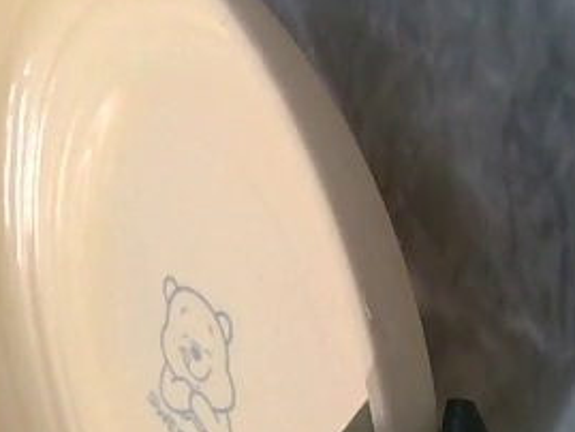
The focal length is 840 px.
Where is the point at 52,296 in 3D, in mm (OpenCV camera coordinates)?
(-64, 23, 249)

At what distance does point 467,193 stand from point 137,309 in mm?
94

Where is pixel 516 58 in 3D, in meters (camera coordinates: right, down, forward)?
(0.042, -0.029, 0.153)

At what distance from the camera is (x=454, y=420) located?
126 millimetres

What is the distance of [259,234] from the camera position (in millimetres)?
175

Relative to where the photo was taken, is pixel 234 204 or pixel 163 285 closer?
pixel 234 204

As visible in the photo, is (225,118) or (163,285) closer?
(225,118)

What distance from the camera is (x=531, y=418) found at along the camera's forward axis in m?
0.167

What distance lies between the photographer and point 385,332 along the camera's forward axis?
11.6 cm

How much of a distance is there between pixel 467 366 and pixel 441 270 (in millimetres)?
22

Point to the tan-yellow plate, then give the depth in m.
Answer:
(157,236), 0.208 m

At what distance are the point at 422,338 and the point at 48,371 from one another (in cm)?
16.4

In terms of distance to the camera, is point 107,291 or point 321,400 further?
point 107,291

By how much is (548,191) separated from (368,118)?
4.8cm

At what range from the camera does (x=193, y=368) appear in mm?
206

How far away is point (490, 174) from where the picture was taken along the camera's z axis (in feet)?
0.535

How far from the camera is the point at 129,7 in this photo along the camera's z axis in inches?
7.33

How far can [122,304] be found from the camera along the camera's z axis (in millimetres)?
226
